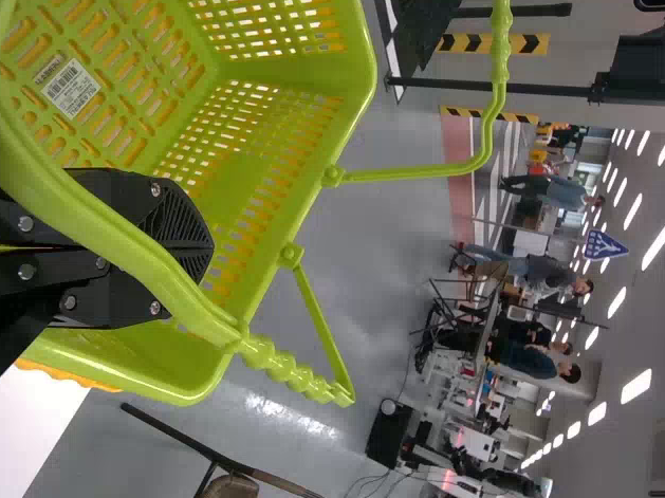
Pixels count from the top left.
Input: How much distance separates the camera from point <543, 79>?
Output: 2.92 m
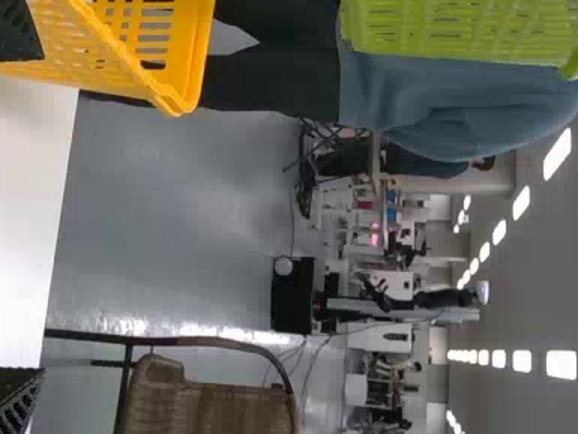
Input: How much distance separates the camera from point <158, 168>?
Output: 2.55 m
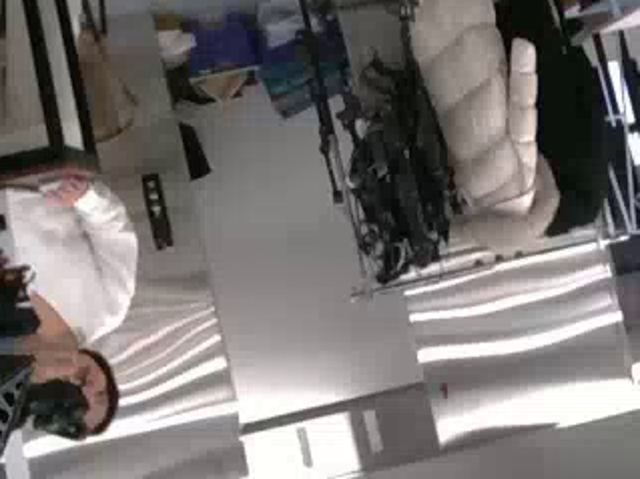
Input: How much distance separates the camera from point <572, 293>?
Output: 3.82 m
